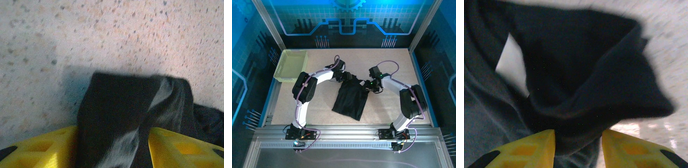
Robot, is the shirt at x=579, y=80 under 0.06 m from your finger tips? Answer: Yes.
